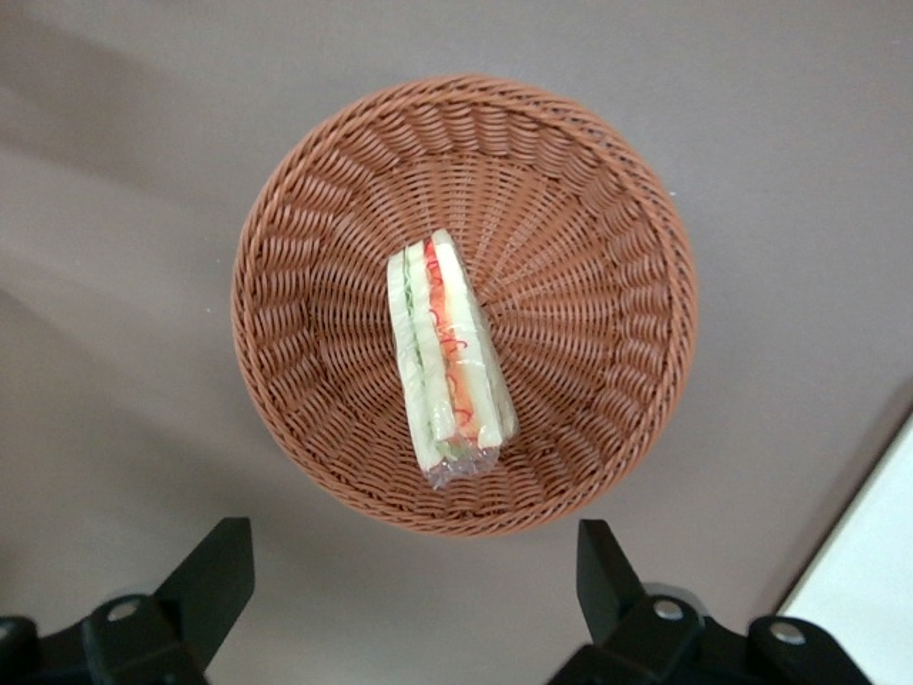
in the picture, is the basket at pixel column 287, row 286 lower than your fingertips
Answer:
No
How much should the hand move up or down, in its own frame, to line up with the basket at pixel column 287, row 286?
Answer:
5.9 centimeters up
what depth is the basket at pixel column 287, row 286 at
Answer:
37.6 centimeters
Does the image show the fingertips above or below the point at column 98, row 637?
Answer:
Above
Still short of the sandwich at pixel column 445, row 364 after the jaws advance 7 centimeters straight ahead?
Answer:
Yes
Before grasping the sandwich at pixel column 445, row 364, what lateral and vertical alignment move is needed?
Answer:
0.5 centimeters right, 2.0 centimeters up
